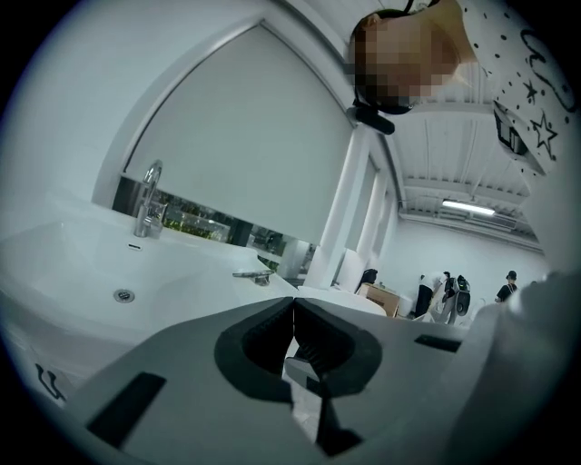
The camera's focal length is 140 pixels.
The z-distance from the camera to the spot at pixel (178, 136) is 19 in.
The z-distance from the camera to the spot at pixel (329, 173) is 49 in.
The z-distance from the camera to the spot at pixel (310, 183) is 43 in.
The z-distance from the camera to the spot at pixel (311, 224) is 48 in.
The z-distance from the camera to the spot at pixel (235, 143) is 26 in.
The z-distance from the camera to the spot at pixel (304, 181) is 42 in.
